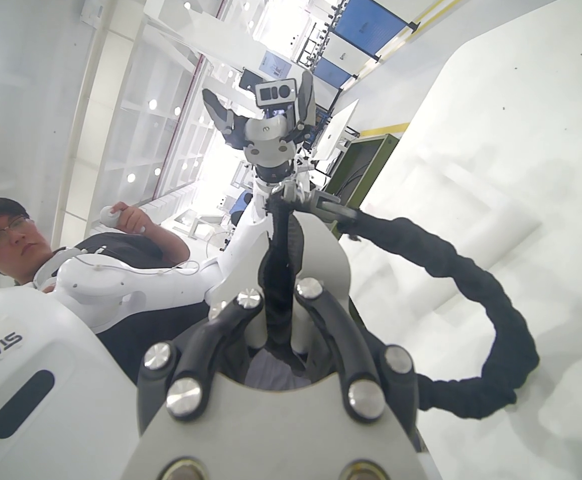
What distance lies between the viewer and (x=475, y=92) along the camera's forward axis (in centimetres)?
41.7

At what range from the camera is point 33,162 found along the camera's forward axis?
3.100 meters

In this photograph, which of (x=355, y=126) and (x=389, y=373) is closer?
(x=389, y=373)

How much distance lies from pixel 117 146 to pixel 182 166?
1729 mm

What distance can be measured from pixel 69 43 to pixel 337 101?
490.5cm

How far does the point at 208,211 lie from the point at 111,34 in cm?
374.4

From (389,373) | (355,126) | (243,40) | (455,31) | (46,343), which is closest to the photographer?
(389,373)

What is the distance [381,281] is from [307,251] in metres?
0.387

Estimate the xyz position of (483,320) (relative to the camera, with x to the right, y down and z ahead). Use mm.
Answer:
(210, 87, 263)

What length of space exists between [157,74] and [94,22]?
1575 mm

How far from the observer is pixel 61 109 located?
3.133 m

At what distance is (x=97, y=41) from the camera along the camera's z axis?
3080 mm

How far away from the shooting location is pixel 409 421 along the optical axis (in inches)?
2.27

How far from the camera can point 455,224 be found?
33.1 cm

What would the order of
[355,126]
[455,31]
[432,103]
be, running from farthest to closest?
[355,126] → [455,31] → [432,103]

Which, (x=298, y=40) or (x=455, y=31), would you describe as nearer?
(x=455, y=31)

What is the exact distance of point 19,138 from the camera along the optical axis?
276.7cm

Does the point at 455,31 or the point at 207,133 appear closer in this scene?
the point at 455,31

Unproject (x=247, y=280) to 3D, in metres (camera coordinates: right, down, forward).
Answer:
(-0.017, 0.017, 0.097)

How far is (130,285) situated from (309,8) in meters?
6.770

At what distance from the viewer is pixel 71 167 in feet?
12.260

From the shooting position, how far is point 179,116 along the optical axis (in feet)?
18.530

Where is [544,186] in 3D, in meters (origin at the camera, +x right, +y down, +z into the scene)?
(0.278, -0.059, 0.257)
